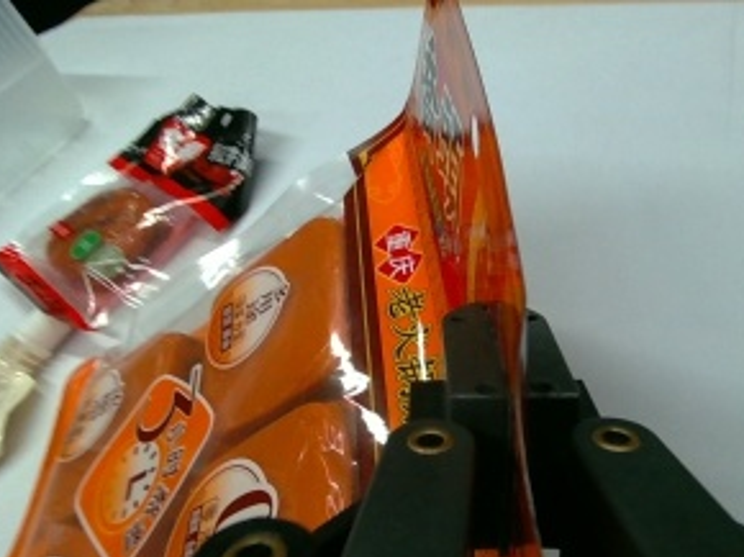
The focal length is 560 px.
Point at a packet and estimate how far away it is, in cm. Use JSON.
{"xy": [85, 263], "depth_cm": 27.7}
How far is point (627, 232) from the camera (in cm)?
23.1
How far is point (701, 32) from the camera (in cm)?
30.2
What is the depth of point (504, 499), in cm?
7.8
